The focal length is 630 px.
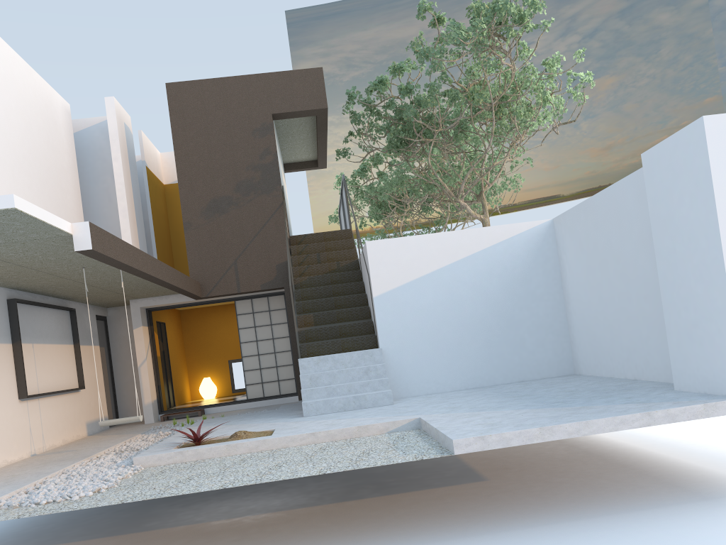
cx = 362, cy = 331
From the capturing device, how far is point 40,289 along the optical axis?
8.45 meters

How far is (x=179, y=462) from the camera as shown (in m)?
6.20

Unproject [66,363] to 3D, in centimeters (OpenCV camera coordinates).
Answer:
(-451, 48, 951)

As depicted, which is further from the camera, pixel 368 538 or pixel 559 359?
pixel 559 359

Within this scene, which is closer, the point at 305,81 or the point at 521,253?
the point at 521,253

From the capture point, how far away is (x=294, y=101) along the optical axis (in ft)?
35.9

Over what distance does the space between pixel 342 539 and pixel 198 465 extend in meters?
1.64

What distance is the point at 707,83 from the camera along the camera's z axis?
18.8 metres

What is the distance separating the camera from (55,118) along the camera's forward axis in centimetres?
1041

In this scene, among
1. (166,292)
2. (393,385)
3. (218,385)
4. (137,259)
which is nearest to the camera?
(137,259)

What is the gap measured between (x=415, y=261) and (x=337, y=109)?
53.3ft

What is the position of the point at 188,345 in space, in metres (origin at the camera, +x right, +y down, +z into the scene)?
(-3.93, 0.30, 14.12)

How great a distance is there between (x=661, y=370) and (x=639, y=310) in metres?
0.72

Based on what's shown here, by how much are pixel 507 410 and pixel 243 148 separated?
716 centimetres

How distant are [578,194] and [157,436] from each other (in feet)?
56.4

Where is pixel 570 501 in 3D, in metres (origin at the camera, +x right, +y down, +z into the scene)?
(1.77, 1.45, 5.35)

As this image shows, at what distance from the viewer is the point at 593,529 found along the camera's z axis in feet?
15.0

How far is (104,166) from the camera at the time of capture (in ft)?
38.8

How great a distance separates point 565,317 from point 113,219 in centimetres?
833

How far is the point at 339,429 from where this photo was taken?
631 centimetres

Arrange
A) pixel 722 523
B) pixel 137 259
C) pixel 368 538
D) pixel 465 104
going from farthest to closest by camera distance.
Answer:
pixel 465 104 > pixel 137 259 > pixel 368 538 > pixel 722 523

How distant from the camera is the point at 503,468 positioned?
274 inches

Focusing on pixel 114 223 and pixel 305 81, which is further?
pixel 114 223
